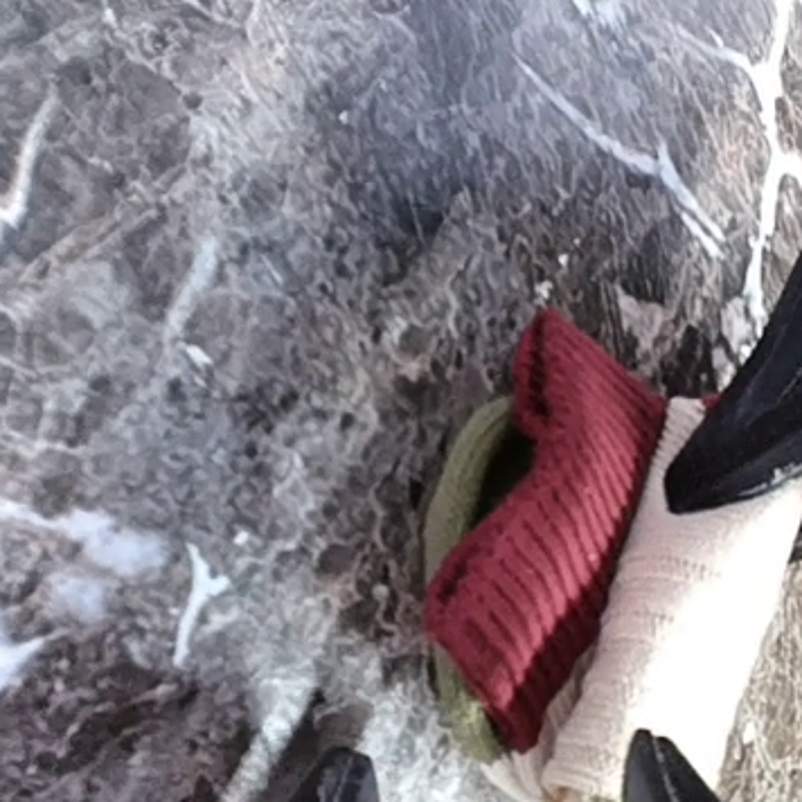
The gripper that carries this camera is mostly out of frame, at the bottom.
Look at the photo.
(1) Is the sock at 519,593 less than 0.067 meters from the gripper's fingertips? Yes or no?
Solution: yes
